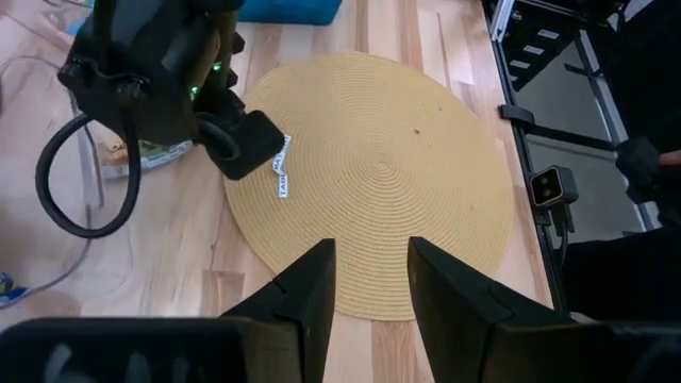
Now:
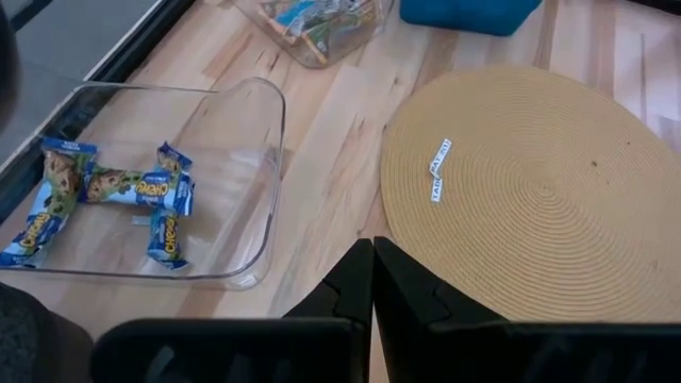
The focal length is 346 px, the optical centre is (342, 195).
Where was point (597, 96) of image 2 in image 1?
[411, 71]
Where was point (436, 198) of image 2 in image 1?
[284, 194]
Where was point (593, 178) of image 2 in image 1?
[417, 145]
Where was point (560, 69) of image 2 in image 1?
[377, 51]
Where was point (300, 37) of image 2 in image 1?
hidden
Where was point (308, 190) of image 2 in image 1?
[147, 217]
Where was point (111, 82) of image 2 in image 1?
out of view
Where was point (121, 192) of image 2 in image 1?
out of view
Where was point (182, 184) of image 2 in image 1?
out of view
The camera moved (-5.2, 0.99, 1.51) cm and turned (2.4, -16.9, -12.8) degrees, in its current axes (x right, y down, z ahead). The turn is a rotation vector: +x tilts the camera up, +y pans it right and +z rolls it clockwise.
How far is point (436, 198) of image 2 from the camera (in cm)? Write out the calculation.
Match in image 1: (284, 194)
Lens distortion: small
Corrected for the turn = (284, 194) rotated by (-2.4, 16.9, 12.8) degrees = (386, 207)
Shift in x = 386 - 436 = -50 px
Pixels from centre = 386 - 342 = 44 px
Depth = (focal length × move right - pixels from centre × move ahead) / shift = (346 × (-5.2) - 44 × 1.51) / (-50) = (-1799.2 - 66.44) / (-50) = -1865.64 / (-50) = 37.3 cm
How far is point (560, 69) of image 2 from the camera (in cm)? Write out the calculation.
Match in image 1: (377, 51)
Lens distortion: small
Corrected for the turn = (377, 51) rotated by (-2.4, 16.9, 12.8) degrees = (517, 79)
Shift in x = 517 - 560 = -43 px
Pixels from centre = 517 - 342 = 175 px
Depth = (focal length × move right - pixels from centre × move ahead) / shift = (346 × (-5.2) - 175 × 1.51) / (-43) = (-1799.2 - 264.25) / (-43) = -2063.45 / (-43) = 48.0 cm
